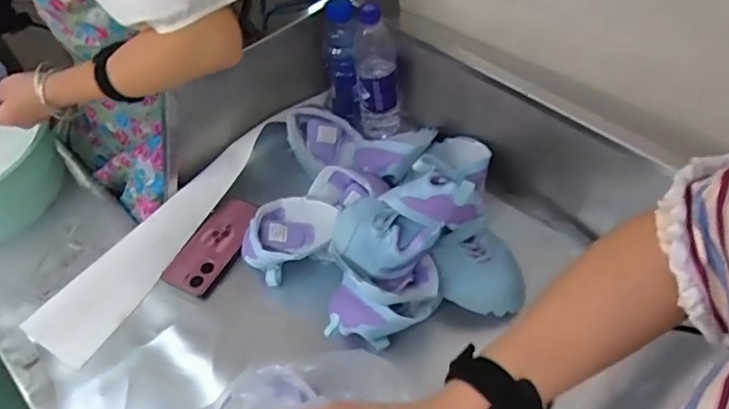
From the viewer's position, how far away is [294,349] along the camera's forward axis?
71.5cm

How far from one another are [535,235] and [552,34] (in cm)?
25.8

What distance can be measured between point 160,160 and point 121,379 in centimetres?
32.4

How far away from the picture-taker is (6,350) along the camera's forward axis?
70.6 cm

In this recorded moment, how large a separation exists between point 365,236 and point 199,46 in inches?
11.23

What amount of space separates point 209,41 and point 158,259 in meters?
0.335

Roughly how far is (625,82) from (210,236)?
1.895 feet

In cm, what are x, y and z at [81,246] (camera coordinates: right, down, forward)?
(-43.5, 6.4, 81.2)

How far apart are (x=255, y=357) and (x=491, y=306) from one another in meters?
0.312

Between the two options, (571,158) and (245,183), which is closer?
(571,158)

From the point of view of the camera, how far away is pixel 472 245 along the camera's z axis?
676 millimetres

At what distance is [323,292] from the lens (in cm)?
73.5

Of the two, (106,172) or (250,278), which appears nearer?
(250,278)

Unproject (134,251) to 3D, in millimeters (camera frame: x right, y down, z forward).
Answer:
(-325, 67, 749)

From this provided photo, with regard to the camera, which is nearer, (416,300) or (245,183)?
(416,300)

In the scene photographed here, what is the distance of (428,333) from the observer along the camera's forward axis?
667 millimetres

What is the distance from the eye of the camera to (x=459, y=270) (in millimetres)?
658

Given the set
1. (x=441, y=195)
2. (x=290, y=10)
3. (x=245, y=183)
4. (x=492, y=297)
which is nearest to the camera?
(x=441, y=195)

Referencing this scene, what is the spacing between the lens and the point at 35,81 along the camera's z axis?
66.4 centimetres

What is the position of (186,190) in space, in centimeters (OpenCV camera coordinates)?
(-26.8, -2.2, 79.9)

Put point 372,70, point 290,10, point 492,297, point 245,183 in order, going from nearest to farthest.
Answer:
point 492,297 < point 372,70 < point 245,183 < point 290,10

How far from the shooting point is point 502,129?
746 millimetres

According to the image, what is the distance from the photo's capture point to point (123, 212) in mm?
860
